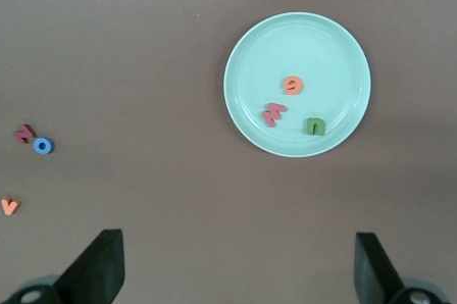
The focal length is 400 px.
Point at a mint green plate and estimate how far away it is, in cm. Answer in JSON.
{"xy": [305, 45], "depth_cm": 54.2}
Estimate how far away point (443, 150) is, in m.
0.574
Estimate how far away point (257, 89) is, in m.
0.555
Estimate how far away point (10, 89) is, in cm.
56.6
